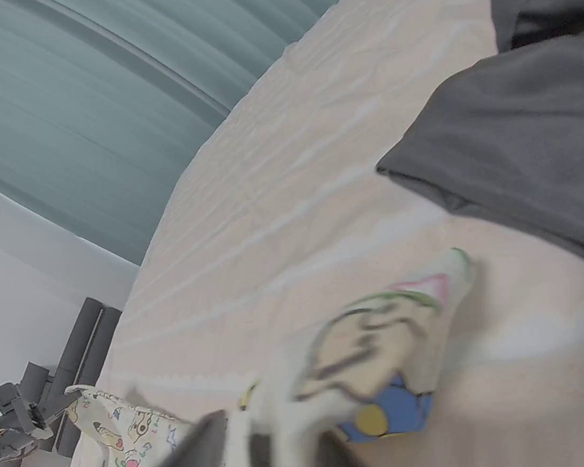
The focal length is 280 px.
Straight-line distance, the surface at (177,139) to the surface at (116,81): 43.9 centimetres.
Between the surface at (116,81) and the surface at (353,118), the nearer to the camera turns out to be the surface at (353,118).
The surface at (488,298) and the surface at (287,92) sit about 52.0 centimetres from each other.
